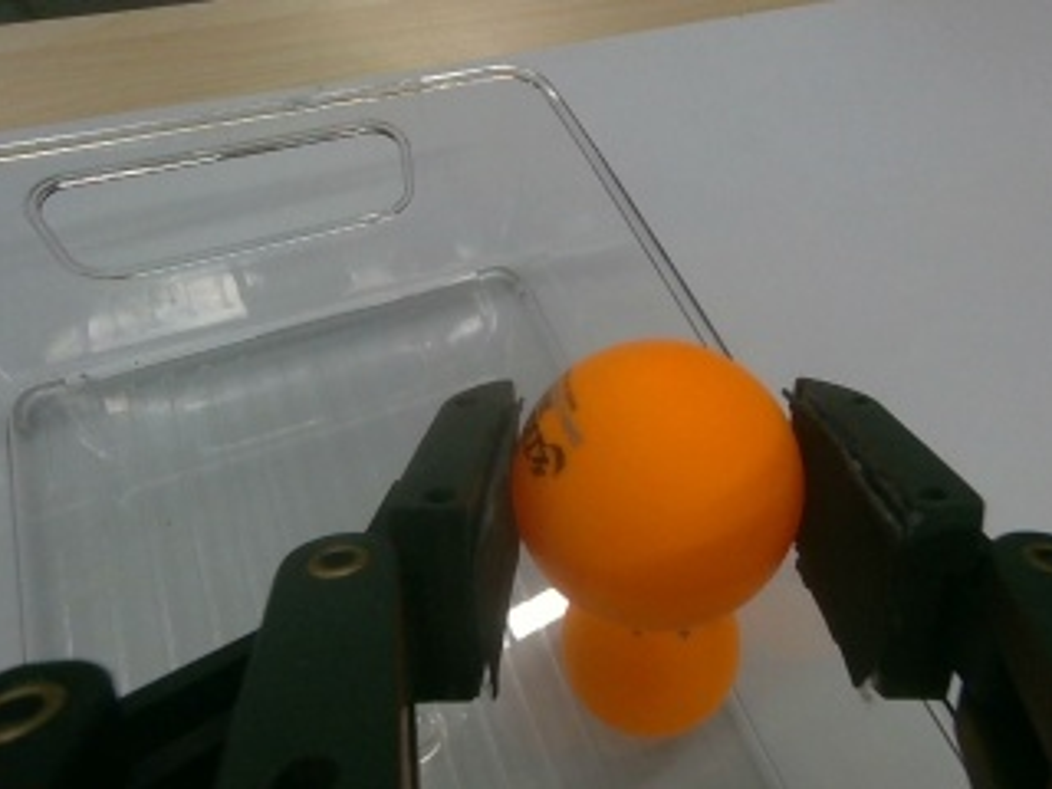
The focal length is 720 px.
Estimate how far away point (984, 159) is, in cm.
31.2
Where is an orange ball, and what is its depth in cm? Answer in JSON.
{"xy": [655, 461], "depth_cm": 7.4}
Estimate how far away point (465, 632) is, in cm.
7.3
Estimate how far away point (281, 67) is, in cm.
31.7
